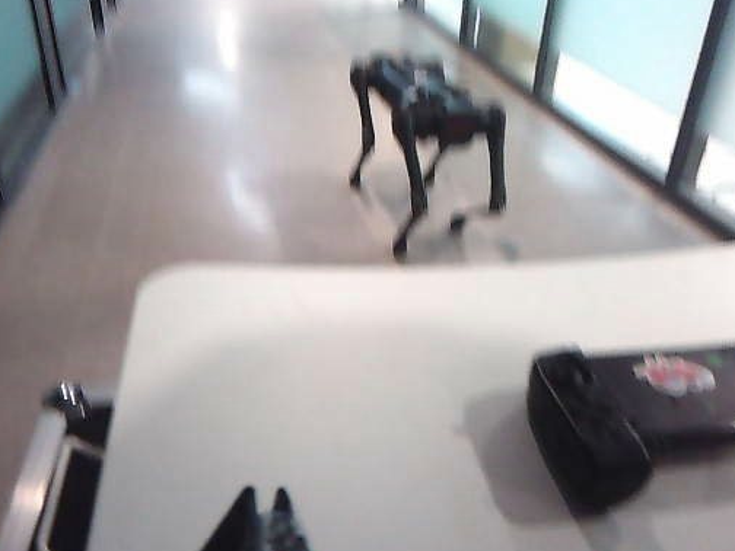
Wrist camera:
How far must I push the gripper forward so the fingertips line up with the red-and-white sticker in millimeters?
287 mm along the approach axis.

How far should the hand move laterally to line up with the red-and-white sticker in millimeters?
Just about 240 mm to the right.

